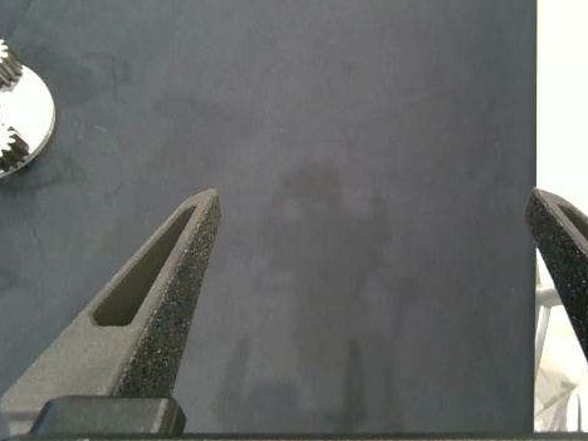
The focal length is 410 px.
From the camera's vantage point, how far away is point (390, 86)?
19.27 inches

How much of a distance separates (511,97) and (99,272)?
1.696 ft

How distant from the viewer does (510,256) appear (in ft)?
1.434

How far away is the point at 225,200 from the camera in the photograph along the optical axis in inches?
16.71

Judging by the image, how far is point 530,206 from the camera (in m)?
0.116

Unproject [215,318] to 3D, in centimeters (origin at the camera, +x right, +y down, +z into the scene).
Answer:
(-7.2, 9.1, 38.8)

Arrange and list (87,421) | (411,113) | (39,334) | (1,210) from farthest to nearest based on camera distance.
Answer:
(411,113) > (1,210) > (39,334) > (87,421)

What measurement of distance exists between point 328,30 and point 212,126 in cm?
19.6

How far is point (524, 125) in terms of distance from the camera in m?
0.492

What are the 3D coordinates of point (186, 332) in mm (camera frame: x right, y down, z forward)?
(-26, 27, 101)

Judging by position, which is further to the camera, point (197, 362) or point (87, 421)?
point (197, 362)

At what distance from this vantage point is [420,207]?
0.443 m

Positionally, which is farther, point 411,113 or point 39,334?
point 411,113

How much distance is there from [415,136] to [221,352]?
12.46 inches

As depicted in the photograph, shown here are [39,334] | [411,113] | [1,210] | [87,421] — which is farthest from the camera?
[411,113]

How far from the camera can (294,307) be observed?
15.68 inches

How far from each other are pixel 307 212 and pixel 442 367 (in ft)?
0.683

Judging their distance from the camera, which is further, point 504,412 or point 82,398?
point 504,412

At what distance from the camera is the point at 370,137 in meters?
0.464

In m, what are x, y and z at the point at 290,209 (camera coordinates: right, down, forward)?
(-0.002, -0.012, 0.429)

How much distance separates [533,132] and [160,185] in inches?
17.69

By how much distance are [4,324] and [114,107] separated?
0.228 metres

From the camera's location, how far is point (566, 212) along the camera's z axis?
0.103 metres
